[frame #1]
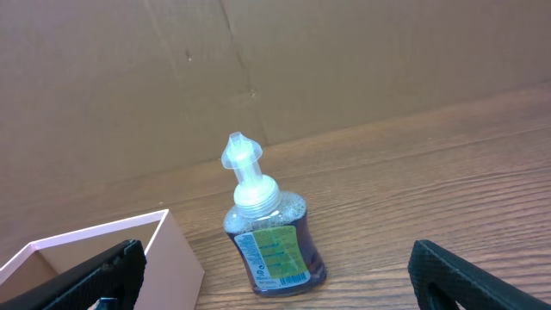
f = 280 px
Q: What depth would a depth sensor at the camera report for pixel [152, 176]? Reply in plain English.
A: 68.2cm, roughly.
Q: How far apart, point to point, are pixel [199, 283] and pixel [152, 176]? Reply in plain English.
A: My estimate is 41.5cm.
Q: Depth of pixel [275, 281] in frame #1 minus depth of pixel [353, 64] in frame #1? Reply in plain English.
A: Approximately -27.4cm.
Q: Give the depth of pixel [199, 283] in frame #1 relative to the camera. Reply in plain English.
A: Close to 33.5cm.
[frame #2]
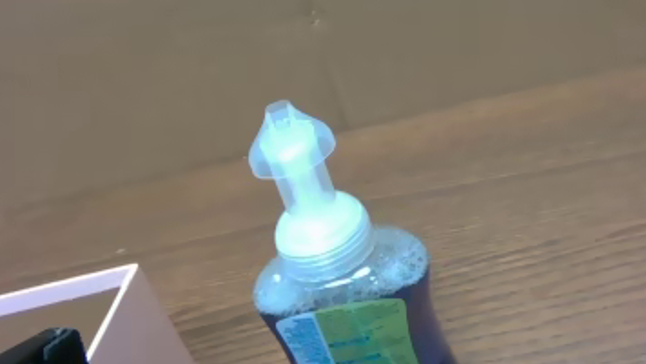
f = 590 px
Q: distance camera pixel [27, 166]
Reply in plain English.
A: The depth is 71.4cm.
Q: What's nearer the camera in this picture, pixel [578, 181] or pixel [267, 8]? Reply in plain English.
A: That would be pixel [578, 181].
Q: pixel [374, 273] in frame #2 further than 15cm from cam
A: yes
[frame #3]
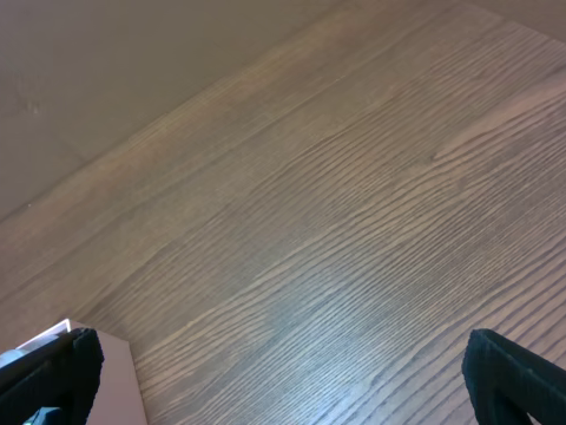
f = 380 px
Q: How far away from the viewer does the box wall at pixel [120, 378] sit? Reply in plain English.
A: Approximately 41.2cm.
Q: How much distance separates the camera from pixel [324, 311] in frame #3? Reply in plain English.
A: Looks like 42.1cm.
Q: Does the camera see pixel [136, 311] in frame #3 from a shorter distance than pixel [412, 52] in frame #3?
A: yes
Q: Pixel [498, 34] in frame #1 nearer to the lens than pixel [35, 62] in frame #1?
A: yes
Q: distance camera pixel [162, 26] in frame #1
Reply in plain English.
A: It's 54.2cm away.
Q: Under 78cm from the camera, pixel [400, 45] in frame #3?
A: yes
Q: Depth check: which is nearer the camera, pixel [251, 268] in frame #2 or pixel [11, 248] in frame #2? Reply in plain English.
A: Pretty sure it's pixel [251, 268] in frame #2.
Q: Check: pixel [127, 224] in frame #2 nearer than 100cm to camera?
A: yes
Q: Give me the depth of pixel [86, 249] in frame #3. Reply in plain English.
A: The camera is 55.9cm from pixel [86, 249] in frame #3.
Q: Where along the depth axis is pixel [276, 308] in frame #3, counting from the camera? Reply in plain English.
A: 43.7cm, roughly.
